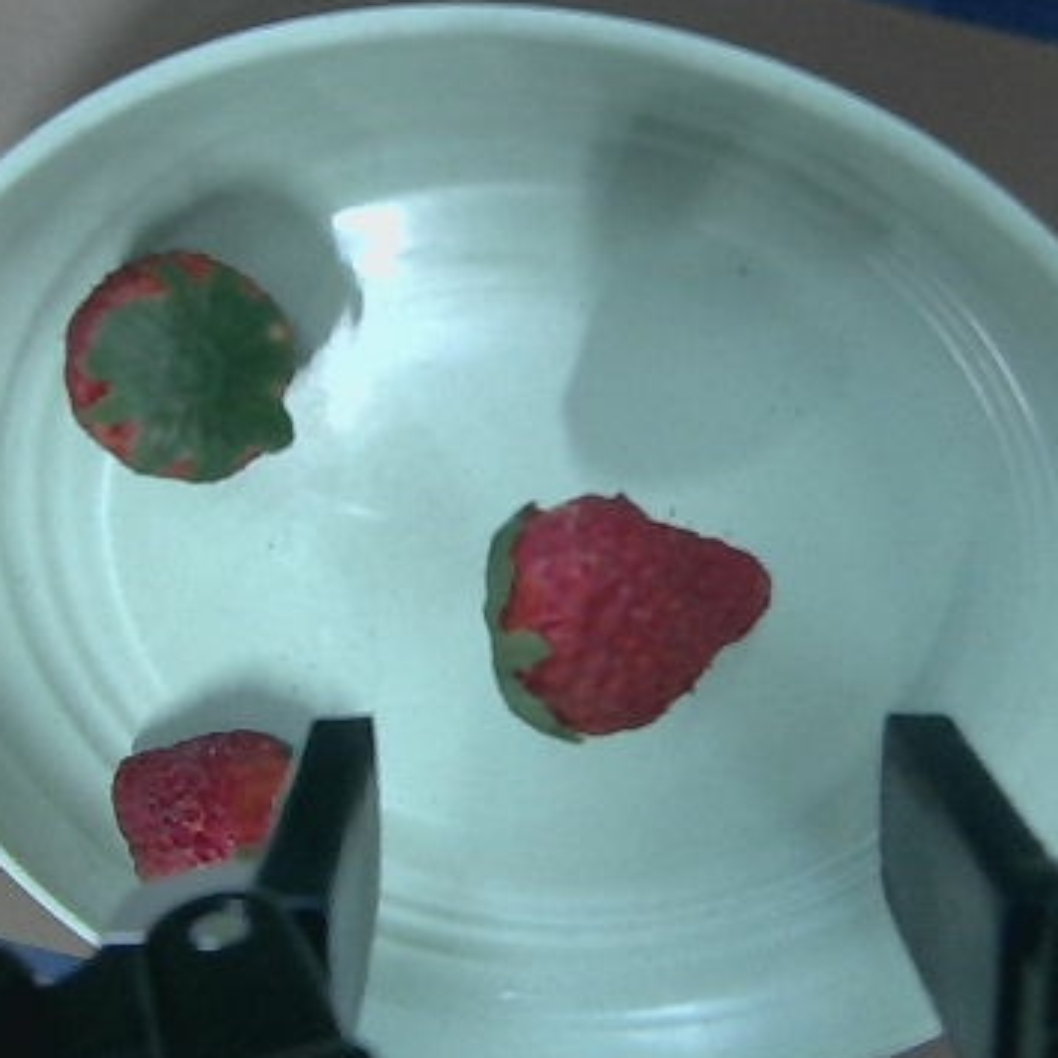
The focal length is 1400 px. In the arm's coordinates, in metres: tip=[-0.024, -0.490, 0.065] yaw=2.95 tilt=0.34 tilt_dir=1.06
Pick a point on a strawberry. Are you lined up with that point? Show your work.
Strawberry: at (617, 608)
Spot straight below the gripper: (653, 547)
Offset right in the image ≈ -0.005 m
Offset up in the image ≈ -0.006 m
Image right, in the arm's axes = (cos(yaw), sin(yaw)) = (cos(2.95), sin(2.95)) = (-0.982, 0.190)
Image up, in the arm's axes = (-sin(yaw), cos(yaw)) = (-0.190, -0.982)
Move = offset right × image right + offset up × image up = -0.005 × (-0.982, 0.190) + (-0.006) × (-0.190, -0.982) = (0.006, 0.005) m
Target = tip + move = (-0.024, -0.490) + (0.006, 0.005) = (-0.018, -0.485) m
Distance to move = √(0.006² + 0.005²) = 0.008 m
Lined up (within 0.02 m)? 0.008 < 0.02, so yes
